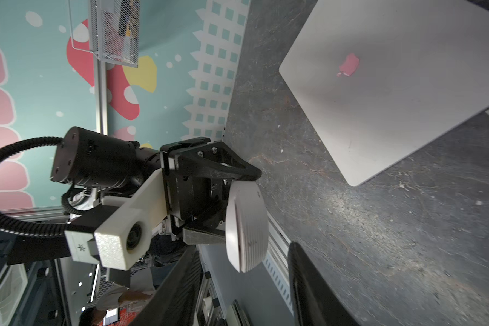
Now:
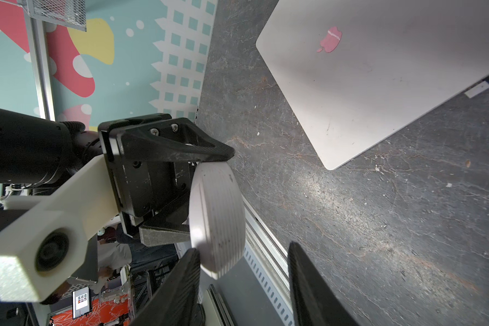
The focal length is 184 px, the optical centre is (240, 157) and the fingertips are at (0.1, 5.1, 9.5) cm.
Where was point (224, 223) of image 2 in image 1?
[252, 228]
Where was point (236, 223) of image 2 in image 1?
[262, 229]
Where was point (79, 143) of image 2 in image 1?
[139, 158]
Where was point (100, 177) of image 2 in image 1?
[159, 186]
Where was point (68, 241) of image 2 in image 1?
[141, 231]
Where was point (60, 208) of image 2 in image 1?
[138, 207]
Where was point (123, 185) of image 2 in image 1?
[174, 193]
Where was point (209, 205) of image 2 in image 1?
[242, 213]
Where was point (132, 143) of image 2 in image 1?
[184, 162]
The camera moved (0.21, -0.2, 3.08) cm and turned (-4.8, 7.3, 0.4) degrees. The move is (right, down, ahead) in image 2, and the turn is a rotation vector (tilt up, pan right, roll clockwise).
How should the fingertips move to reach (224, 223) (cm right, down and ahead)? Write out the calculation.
Same point in image 1: (252, 228)
Lens distortion: small, but non-square pixels can throw off triangulation
Depth ≈ 9.9 cm
Right of the camera ≈ -0.9 cm
Down from the camera ≈ 3.3 cm
From the fingertips = (right, down, depth) − fingertips = (-0.9, 3.3, 9.9) − (0.1, 5.1, 9.5) = (-1.0, -1.8, 0.4) cm
Between the fingers? maybe
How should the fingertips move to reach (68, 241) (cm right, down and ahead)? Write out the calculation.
Same point in image 1: (141, 231)
Lens distortion: small
Without the rotation = (141, 231) rotated by (4.8, -7.3, -0.4) degrees = (113, 220)
Parallax in x = 113 − 68 = 45 px
Pixels from centre = 113 − 240 = -127 px
Depth = (focal length × move right − pixels from centre × move ahead) / parallax = (184 × 0.21 − (-127) × 3.08) / 45 = (38.64 − (-391.16)) / 45 = 429.8 / 45 = 9.6 cm
Right of the camera ≈ -9.0 cm
Down from the camera ≈ 4.1 cm
From the fingertips = (right, down, depth) − fingertips = (-9.0, 4.1, 9.6) − (0.1, 5.1, 9.5) = (-9.1, -1.0, 0.1) cm
Between the fingers? no
